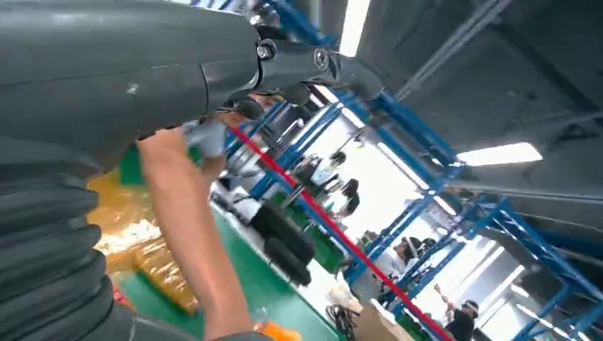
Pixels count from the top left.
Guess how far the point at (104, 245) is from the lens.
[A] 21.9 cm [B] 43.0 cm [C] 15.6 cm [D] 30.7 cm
B
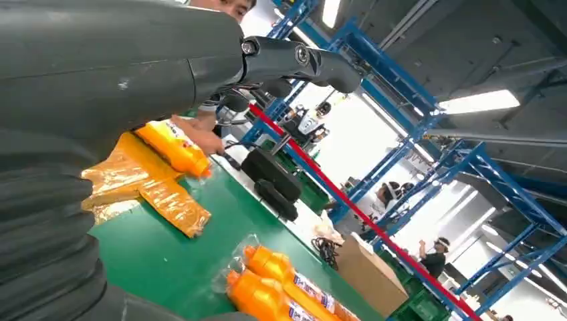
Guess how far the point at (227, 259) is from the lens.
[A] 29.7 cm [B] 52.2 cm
B
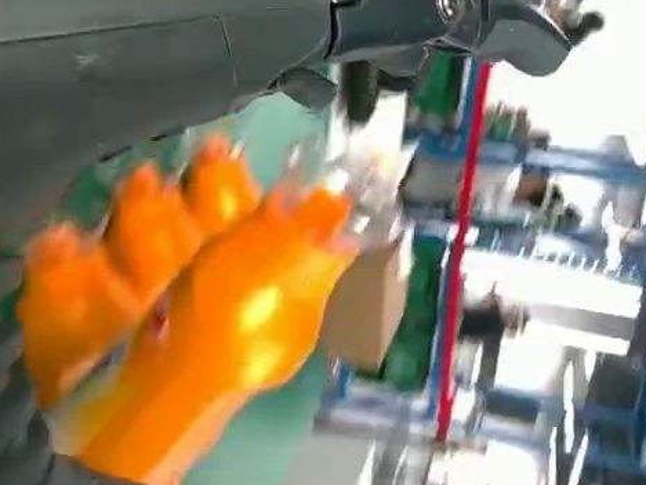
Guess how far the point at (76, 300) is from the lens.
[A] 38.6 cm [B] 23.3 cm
A
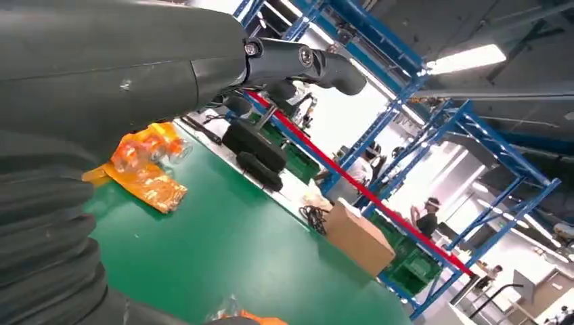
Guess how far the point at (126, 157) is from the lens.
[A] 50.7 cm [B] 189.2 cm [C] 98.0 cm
A
